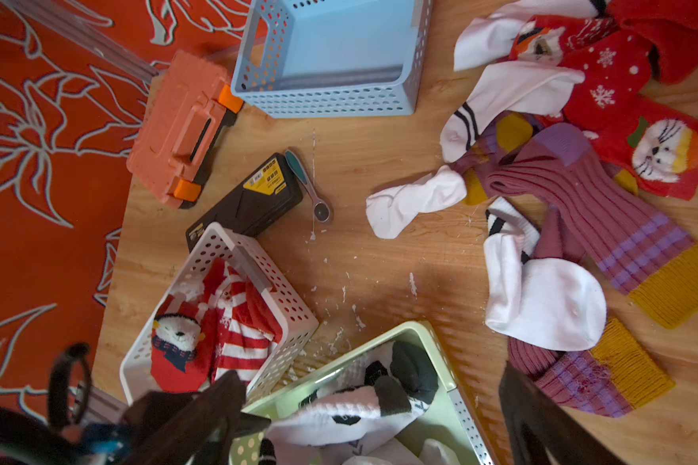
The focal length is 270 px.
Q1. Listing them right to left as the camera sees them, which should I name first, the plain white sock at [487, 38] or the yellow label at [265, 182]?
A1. the plain white sock

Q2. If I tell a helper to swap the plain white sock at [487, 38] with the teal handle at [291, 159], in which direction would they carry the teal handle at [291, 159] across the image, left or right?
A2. right

